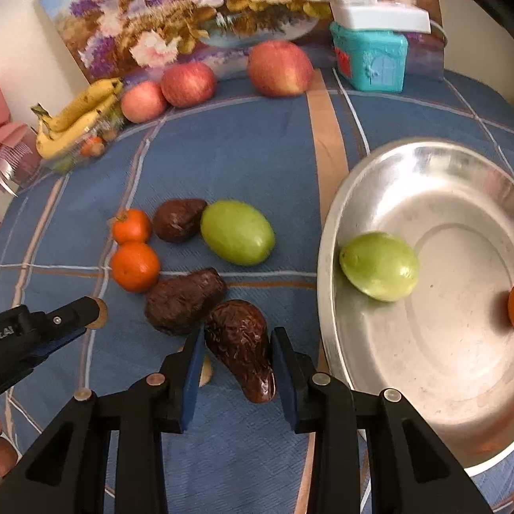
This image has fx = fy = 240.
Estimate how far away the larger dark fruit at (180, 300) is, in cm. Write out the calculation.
Actual span ≈ 5.4 cm
Opposite edges: (154, 327), (213, 268)
Span in pixels = √((213 - 154)² + (327 - 268)²) = 83 px
Distance = focal length · actual span / span in pixels = 240 · 5.4 / 83 = 15.6 cm
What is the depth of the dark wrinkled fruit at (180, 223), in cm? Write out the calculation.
Actual span ≈ 3.3 cm
Opposite edges: (179, 199), (181, 242)
Span in pixels = √((181 - 179)² + (242 - 199)²) = 43 px
Distance = focal length · actual span / span in pixels = 240 · 3.3 / 43 = 18.4 cm
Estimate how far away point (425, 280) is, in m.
0.12
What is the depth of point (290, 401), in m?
0.07
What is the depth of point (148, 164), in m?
0.24
